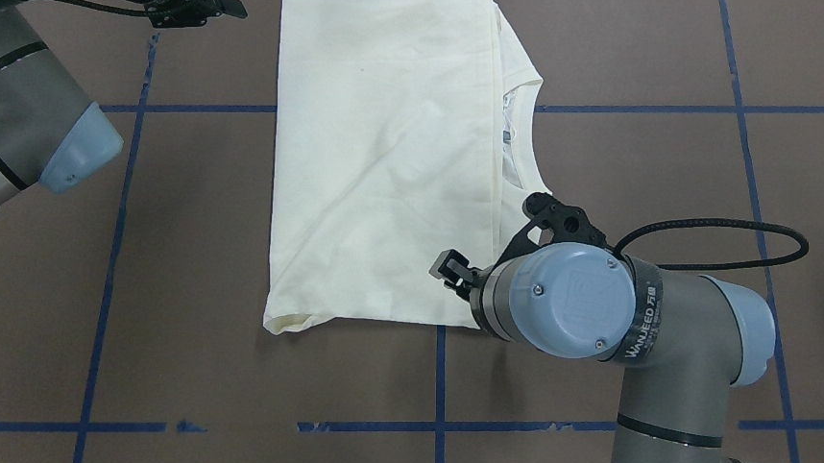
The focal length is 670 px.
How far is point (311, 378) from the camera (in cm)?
77.8
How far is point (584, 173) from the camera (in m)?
0.867
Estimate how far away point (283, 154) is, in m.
0.857
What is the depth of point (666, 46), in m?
0.940
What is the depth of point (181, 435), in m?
0.752
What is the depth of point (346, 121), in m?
0.886
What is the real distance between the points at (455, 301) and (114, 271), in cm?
41.8
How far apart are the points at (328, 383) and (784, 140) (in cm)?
65.9
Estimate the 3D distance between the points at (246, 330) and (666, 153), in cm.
57.5
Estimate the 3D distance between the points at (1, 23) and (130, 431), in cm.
46.1
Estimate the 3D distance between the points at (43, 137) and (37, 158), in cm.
1.8
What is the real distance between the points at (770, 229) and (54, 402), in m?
0.870
